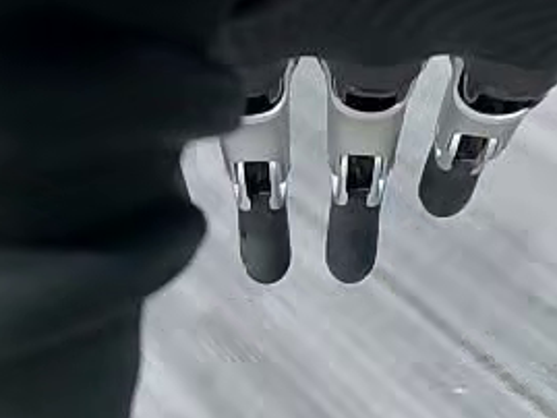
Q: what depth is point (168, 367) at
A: About 72.2 centimetres
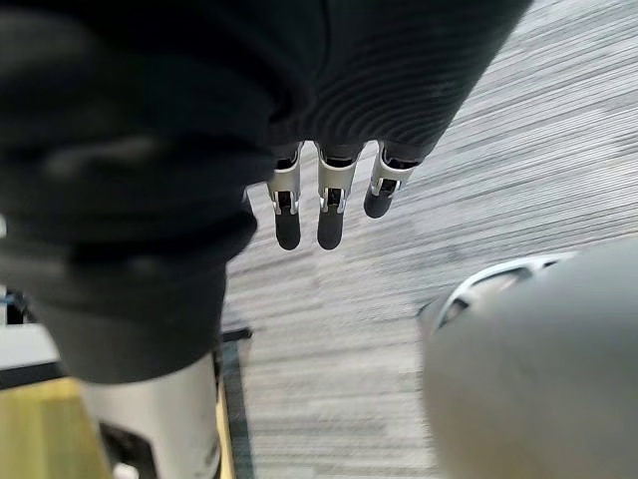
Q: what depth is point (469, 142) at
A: About 50.8 centimetres
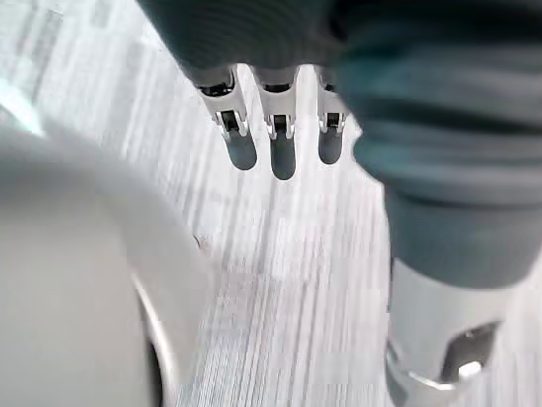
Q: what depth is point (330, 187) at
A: About 64.1 centimetres
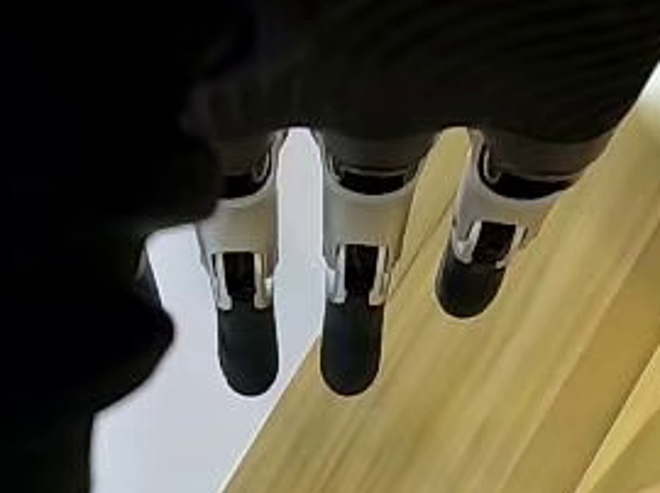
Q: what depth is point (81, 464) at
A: About 5.1 centimetres
